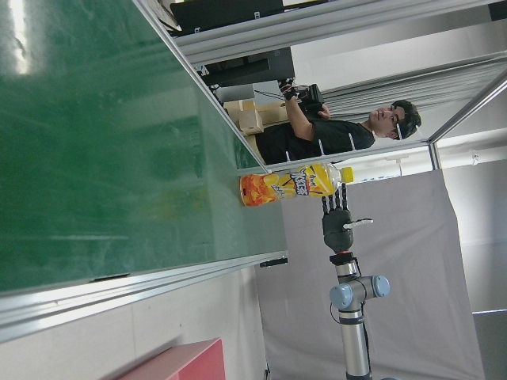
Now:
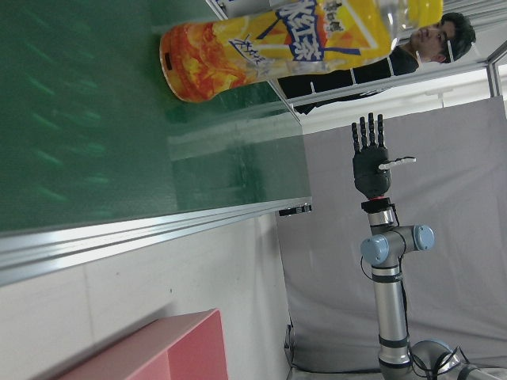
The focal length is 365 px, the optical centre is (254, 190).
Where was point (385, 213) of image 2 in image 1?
[349, 265]
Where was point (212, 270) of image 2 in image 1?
[208, 311]
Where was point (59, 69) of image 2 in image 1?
[186, 191]
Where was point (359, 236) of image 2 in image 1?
[328, 285]
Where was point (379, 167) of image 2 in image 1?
[344, 226]
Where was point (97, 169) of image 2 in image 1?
[197, 237]
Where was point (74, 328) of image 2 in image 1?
[125, 345]
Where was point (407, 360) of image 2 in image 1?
out of view
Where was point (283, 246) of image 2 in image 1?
[261, 295]
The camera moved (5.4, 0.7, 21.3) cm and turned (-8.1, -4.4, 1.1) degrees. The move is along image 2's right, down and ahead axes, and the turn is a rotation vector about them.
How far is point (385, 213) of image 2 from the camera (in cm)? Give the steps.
Same point in image 1: (349, 265)
Lens distortion: small
With the camera's turn undone = (349, 265) rotated by (8.1, 4.4, -1.1) degrees = (379, 211)
Shift in x = 379 - 385 = -6 px, too small to triangulate
Estimated depth ≈ 111.7 cm
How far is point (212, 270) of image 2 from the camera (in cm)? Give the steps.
Same point in image 1: (208, 311)
Lens distortion: small
With the camera's turn undone = (208, 311) rotated by (8.1, 4.4, -1.1) degrees = (239, 256)
Shift in x = 239 - 212 = 27 px
Pixels from centre = 239 - 254 = -15 px
Depth = (focal length · move right - pixels from centre · move ahead) / shift = (365 · 5.4 - (-15) · 21.3) / 27 = (1971 - (-319.5)) / 27 = 2290.5 / 27 = 84.8 cm
